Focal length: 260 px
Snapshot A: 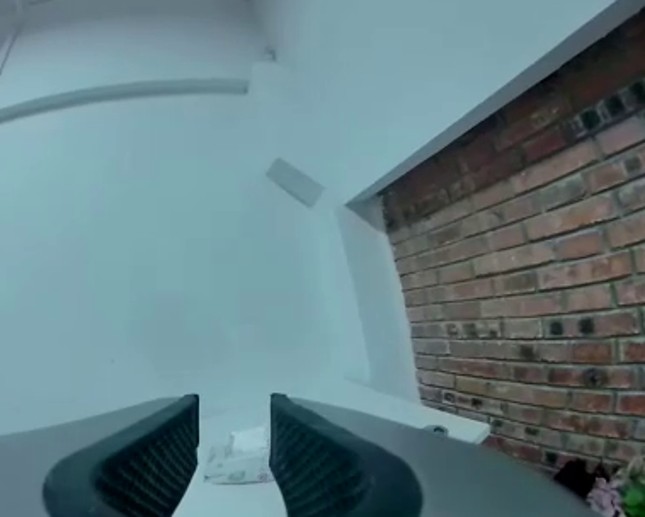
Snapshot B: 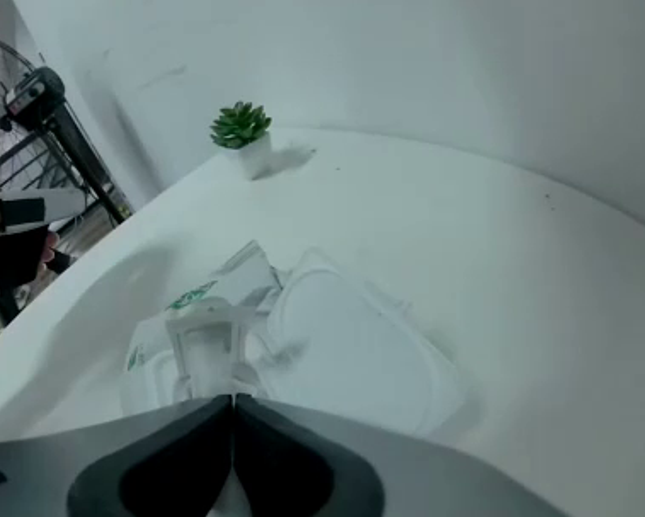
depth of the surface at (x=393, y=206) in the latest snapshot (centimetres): 24.1
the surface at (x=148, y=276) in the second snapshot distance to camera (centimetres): 20.6
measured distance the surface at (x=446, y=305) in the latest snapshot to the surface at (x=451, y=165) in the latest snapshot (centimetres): 17.6
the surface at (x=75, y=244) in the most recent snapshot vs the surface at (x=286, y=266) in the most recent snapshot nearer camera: surface at (x=286, y=266) in the most recent snapshot
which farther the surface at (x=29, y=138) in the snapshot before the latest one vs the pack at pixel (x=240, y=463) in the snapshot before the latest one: surface at (x=29, y=138) in the snapshot before the latest one
